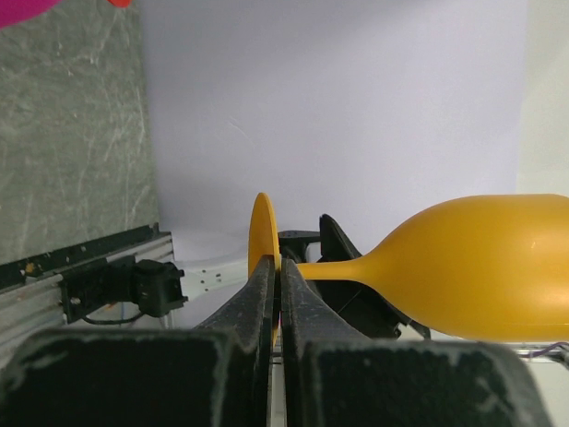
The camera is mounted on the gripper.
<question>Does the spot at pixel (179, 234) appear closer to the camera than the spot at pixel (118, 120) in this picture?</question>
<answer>nope</answer>
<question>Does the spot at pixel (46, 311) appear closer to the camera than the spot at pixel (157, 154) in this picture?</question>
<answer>yep</answer>
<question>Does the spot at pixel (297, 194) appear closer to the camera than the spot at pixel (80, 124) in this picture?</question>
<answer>nope</answer>
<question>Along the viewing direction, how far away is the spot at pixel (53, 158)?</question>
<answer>21.2 in</answer>
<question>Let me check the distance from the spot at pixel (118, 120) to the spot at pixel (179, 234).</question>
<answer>12.6 in</answer>
